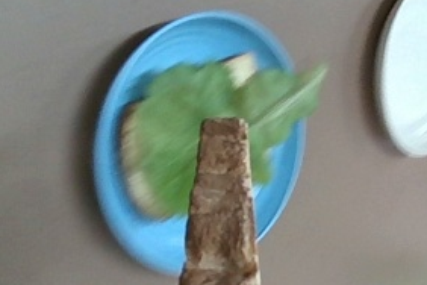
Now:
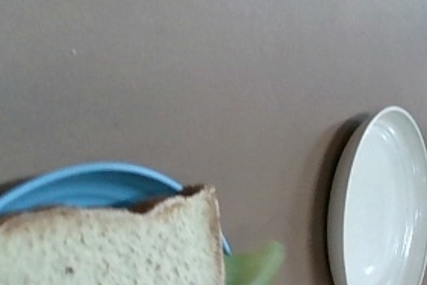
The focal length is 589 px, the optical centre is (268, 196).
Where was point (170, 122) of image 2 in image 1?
out of view
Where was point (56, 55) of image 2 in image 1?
out of view
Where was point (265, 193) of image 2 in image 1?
[325, 39]
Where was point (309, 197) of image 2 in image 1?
[362, 45]
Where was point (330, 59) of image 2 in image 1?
out of view
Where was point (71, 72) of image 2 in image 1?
out of view
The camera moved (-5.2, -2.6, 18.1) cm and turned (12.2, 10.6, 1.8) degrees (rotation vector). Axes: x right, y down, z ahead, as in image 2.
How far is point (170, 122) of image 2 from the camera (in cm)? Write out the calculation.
Same point in image 1: out of view, so can't triangulate
Depth ≈ 32.0 cm
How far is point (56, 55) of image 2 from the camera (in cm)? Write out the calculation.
Same point in image 1: out of view, so can't triangulate
Depth ≈ 25.9 cm
